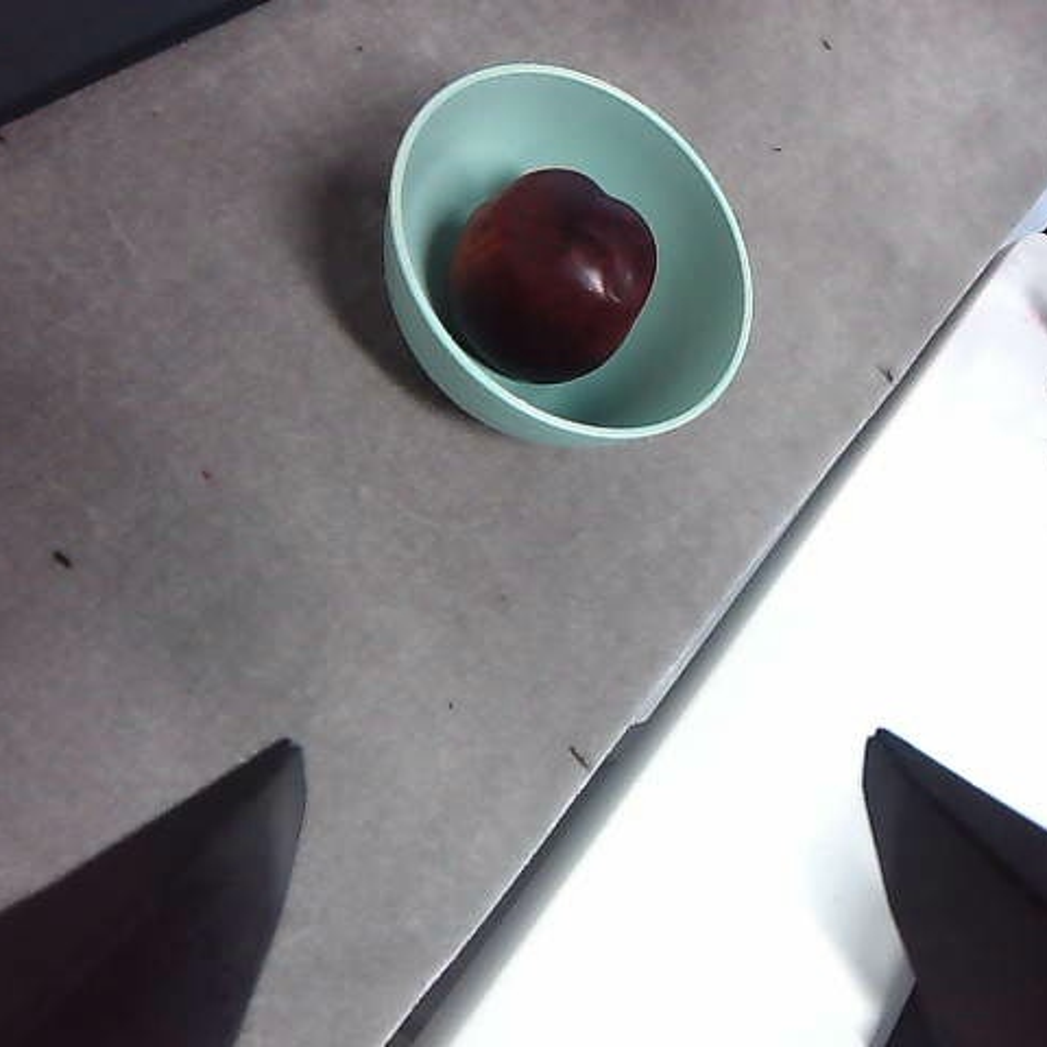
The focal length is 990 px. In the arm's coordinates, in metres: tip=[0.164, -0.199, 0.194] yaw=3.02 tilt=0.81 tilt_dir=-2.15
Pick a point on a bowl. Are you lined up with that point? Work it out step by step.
Bowl: pixel (443, 162)
Where the gripper would land if it went straight down: (327, 834)
Gap right in the image ≈ 0.012 m
Gap up in the image ≈ 0.199 m
Image right, in the arm's axes = (cos(yaw), sin(yaw)) = (cos(3.02), sin(3.02)) = (-0.993, 0.121)
Image up, in the arm's axes = (-sin(yaw), cos(yaw)) = (-0.121, -0.993)
Move = gap right × image right + gap up × image up = 0.012 × (-0.993, 0.121) + 0.199 × (-0.121, -0.993) = (-0.036, -0.196) m
New position = tip + move = (0.164, -0.199) + (-0.036, -0.196) = (0.128, -0.395) m
Distance to move = √((-0.036)² + (-0.196)²) = 0.199 m
Lined up (within 0.02 m)? 0.199 ≥ 0.02, so no
